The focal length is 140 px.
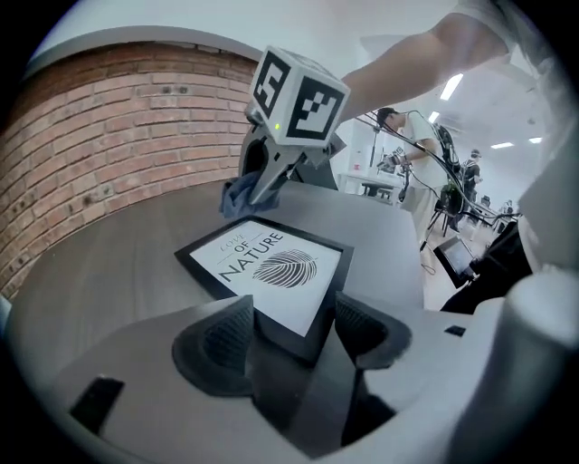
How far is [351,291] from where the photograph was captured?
0.439 ft

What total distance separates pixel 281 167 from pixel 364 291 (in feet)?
0.56

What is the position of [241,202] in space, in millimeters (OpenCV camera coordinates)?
(-76, -39, 193)

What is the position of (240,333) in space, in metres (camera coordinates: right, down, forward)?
(-0.029, 0.057, 0.062)

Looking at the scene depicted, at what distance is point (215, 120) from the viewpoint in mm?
502

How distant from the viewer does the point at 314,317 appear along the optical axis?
0.10 meters

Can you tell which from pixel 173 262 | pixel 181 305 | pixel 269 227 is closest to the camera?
pixel 181 305

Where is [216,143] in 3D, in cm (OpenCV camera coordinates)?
(-37.0, -41.7, 55.5)

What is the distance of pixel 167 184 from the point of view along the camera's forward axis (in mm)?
452

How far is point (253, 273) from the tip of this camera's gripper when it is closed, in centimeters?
6.2

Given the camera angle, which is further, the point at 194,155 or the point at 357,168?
the point at 357,168

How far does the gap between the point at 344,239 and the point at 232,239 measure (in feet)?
0.58

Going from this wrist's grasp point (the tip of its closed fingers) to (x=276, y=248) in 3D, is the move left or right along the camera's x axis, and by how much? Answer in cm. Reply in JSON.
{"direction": "left", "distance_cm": 3.0}

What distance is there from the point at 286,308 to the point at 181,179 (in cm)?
68.5

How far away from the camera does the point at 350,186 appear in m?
1.35

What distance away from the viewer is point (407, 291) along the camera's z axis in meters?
0.13

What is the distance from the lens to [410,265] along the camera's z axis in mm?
166

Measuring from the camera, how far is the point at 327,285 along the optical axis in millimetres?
136

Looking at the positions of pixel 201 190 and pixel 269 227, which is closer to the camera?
pixel 269 227

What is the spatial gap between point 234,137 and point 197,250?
70.1 cm

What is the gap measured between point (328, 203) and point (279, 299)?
1.052 feet

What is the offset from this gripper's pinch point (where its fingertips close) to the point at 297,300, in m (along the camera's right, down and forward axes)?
(-0.004, 0.014, 0.010)

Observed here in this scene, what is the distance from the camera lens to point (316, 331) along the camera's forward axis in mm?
94

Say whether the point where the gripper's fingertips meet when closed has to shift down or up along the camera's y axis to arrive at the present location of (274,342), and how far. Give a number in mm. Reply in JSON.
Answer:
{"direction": "down", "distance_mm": 30}

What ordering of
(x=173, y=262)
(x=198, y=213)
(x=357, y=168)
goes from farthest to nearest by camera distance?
(x=357, y=168) → (x=198, y=213) → (x=173, y=262)

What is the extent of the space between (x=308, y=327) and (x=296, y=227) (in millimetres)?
177
